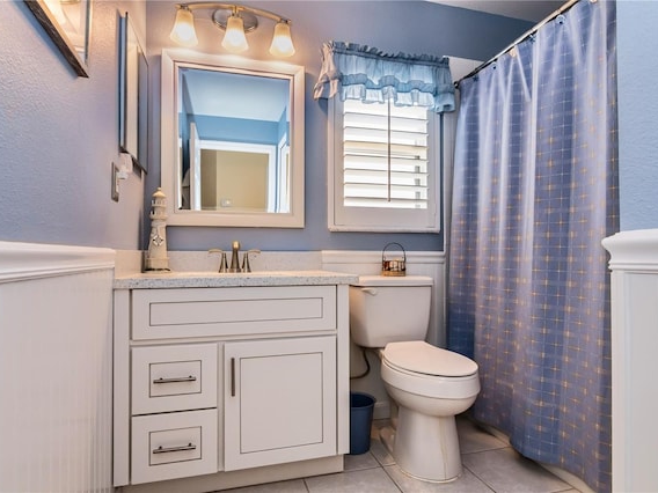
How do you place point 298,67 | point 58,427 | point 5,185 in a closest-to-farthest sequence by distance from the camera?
1. point 5,185
2. point 58,427
3. point 298,67

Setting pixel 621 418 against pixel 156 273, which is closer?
pixel 621 418

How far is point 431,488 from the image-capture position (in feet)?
5.02

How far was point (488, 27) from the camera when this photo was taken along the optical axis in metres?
2.45

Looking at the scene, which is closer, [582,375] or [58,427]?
[58,427]

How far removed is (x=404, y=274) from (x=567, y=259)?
818 millimetres

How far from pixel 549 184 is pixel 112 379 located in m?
1.76

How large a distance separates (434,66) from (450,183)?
0.66 m

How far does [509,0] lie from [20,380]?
9.24 ft

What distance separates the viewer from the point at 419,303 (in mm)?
2003

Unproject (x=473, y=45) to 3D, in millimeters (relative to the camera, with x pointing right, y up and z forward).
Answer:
(876, 1219, 2416)

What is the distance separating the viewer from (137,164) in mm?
1757

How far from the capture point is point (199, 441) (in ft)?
4.76

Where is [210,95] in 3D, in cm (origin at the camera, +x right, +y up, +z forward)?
(-60, 77, 205)

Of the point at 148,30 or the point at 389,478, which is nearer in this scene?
the point at 389,478

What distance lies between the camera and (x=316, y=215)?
85.8 inches

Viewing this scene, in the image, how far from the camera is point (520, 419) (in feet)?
5.51

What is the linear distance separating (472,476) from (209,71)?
2.22 m

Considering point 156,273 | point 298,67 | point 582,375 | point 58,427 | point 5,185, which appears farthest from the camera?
point 298,67

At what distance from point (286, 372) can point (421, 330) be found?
2.58 feet

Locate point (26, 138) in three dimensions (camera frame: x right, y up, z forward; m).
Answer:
(-0.56, 0.20, 0.75)

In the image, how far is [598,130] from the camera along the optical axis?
4.56 feet

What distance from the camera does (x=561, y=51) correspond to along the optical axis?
1.55 metres
